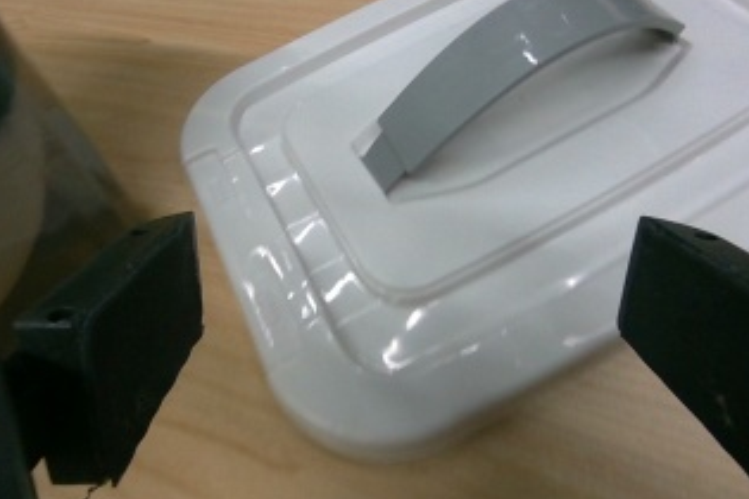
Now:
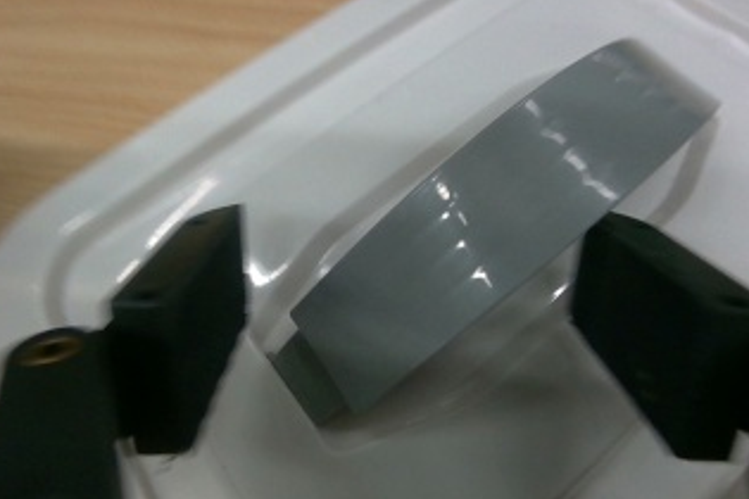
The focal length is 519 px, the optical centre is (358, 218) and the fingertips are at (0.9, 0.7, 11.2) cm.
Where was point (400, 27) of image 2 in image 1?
out of view
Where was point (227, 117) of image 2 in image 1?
[349, 34]
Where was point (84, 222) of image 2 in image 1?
[256, 86]
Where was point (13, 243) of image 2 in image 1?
[213, 92]
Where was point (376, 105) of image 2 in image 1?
[450, 30]
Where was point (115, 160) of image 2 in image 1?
[277, 53]
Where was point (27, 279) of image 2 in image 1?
[221, 112]
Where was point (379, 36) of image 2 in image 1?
out of view
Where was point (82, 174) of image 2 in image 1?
[256, 61]
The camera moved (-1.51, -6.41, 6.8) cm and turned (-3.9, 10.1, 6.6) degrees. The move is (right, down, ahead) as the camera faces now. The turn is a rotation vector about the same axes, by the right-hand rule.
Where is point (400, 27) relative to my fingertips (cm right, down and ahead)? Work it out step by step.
Match in image 1: out of view, so can't triangulate
Estimated depth ≈ 17.3 cm
Right of the camera = (x - centre x) * depth / focal length = (400 - 358) * 17.3 / 519 = 1.4 cm
Down from the camera = (y - centre y) * depth / focal length = (27 - 218) * 17.3 / 519 = -6.4 cm
From the fingertips = (right, down, depth) - fingertips = (1.4, -6.4, 17.3) - (0.9, 0.7, 11.2) = (0.5, -7.1, 6.1) cm
Would closing now pinch that exact spot? no
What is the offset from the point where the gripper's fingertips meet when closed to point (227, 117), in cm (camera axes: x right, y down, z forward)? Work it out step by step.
Match in image 1: (349, 34)
Lens distortion: small
Corrected for the turn = (349, 34) rotated by (3.9, -10.1, -6.6) degrees = (230, -4)
Parallax in y = -4 - 117 = -121 px
Pixels from centre = -4 - 218 = -222 px
Depth = (focal length * move down - pixels from centre * move ahead) / parallax = (519 * (-6.41) - (-222) * 6.8) / (-121) = (-3326.79 - (-1509.6)) / (-121) = -1817.19 / (-121) = 15.0 cm
Right of the camera = (x - centre x) * depth / focal length = (227 - 358) * 15.0 / 519 = -3.8 cm
Down from the camera = (y - centre y) * depth / focal length = (117 - 218) * 15.0 / 519 = -2.9 cm
From the fingertips = (right, down, depth) - fingertips = (-3.8, -2.9, 15.0) - (0.9, 0.7, 11.2) = (-4.7, -3.6, 3.8) cm
Would closing now pinch that exact spot? no
